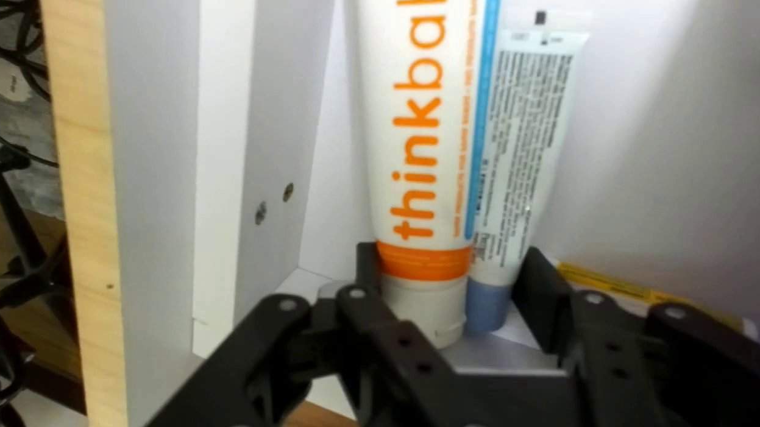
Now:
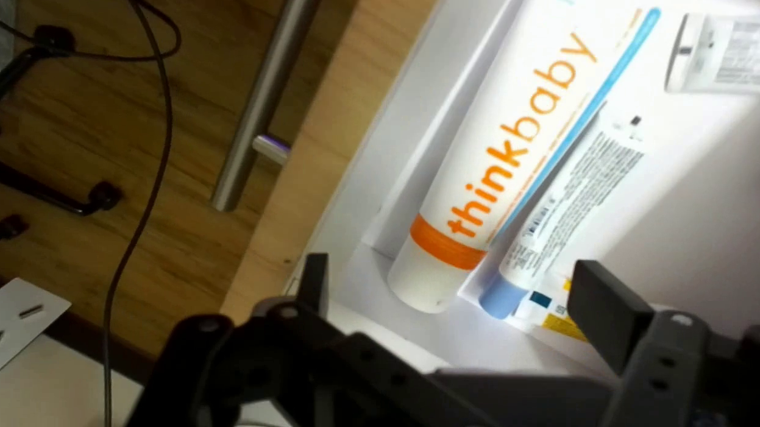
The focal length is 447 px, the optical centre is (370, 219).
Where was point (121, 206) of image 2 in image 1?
hidden
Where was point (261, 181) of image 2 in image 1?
hidden
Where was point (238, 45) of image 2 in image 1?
hidden
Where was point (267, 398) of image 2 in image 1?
on the gripper
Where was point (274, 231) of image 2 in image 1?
[85, 251]
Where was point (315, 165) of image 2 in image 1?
[85, 153]
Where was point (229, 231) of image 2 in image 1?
hidden
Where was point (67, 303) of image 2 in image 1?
hidden
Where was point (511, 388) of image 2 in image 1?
on the gripper
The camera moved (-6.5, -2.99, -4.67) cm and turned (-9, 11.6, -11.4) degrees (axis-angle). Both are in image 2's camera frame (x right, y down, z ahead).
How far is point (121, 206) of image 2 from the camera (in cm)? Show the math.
In image 1: hidden, so can't triangulate
Depth by eye ≈ 117.7 cm
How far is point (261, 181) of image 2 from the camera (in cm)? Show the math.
In image 1: hidden, so can't triangulate
Depth by eye ≈ 107.0 cm
